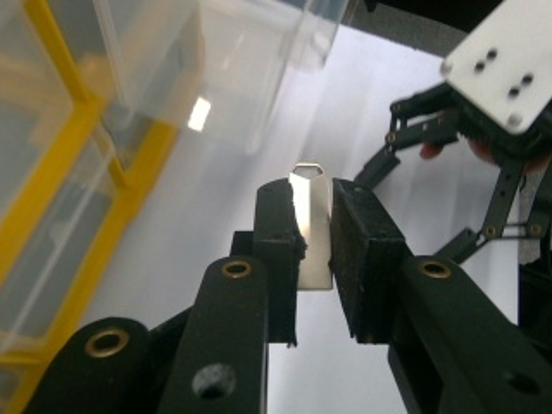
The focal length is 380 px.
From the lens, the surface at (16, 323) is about 17.2 centimeters away.
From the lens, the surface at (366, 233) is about 7.5 centimeters away.
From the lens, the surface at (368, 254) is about 7.4 centimeters away.
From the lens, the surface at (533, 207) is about 21.6 centimeters away.
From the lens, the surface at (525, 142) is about 21.4 centimeters away.
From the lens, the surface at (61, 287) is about 22.5 centimeters away.
